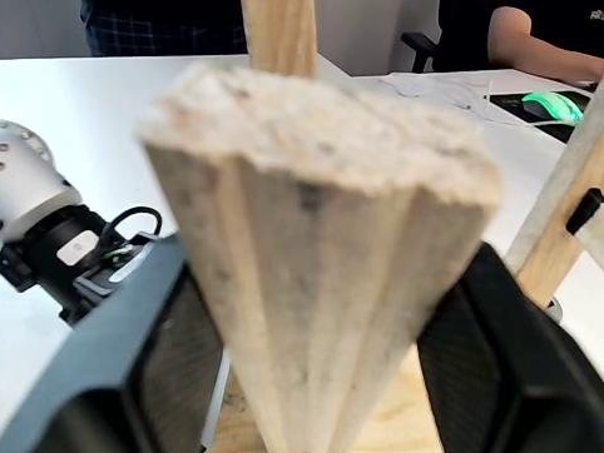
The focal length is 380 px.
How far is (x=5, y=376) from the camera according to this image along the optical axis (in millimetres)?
245

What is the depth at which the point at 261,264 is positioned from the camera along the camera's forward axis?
62 millimetres

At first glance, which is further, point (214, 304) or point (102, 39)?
point (102, 39)

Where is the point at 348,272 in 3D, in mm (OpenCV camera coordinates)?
(8, 7, 62)

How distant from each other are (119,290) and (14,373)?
9.86 inches

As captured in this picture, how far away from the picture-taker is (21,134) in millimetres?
225

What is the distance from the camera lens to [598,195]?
0.577 ft

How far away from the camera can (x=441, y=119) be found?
6.4 cm

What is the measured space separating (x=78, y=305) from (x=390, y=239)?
0.695 ft

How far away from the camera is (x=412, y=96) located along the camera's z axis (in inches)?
26.63

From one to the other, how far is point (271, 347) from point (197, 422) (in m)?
0.019

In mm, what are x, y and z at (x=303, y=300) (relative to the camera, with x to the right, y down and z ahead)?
(0, 13, 67)

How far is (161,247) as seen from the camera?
0.071m

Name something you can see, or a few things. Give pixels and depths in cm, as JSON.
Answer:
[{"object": "leg", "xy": [315, 274], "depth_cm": 6.2}]

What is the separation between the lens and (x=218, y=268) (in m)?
0.064

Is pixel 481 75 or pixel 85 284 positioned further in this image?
pixel 481 75

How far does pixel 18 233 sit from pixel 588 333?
15.00 inches

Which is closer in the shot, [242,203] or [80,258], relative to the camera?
[242,203]
